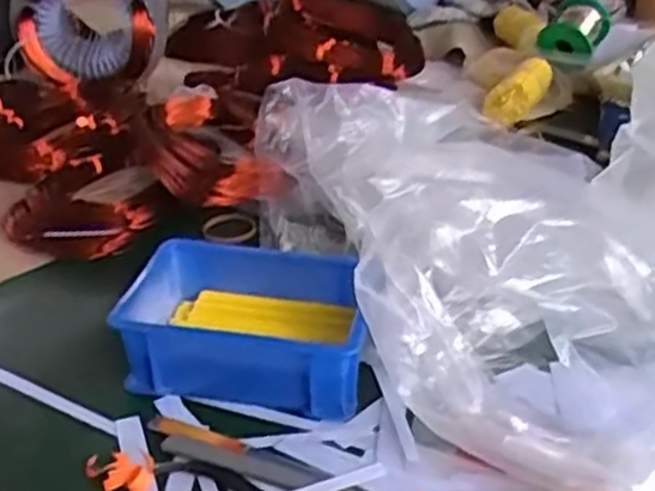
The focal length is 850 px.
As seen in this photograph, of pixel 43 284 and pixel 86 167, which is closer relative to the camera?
pixel 43 284

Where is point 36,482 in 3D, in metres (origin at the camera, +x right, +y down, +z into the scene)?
(-0.157, 0.128, 0.464)

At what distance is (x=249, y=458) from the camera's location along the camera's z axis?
18.71 inches

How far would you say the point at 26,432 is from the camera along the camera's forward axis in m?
0.499

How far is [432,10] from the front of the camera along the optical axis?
1.193 m

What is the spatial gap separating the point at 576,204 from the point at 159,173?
0.383 meters

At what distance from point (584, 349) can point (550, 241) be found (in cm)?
5.7

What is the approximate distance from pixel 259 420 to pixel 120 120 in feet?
1.536

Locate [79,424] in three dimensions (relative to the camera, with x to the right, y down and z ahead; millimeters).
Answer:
(-145, 105, 503)

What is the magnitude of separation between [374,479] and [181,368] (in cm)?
13.4

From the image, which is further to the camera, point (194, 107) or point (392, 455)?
point (194, 107)

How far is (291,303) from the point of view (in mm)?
559

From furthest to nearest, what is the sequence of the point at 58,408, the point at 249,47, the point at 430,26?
the point at 430,26
the point at 249,47
the point at 58,408

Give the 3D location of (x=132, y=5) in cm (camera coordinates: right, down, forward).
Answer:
(-21.5, -26.4, 93.6)

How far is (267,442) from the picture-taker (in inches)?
19.08

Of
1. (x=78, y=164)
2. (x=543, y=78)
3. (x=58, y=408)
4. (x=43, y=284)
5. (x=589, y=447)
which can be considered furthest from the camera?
(x=543, y=78)

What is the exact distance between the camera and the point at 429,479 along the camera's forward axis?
0.453m

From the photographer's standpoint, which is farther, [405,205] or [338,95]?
[338,95]

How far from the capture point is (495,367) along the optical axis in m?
0.531

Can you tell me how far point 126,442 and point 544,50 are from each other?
2.108 ft

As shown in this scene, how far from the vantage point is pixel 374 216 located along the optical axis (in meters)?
0.450

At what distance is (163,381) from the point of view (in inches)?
20.21

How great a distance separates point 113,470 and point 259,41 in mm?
711
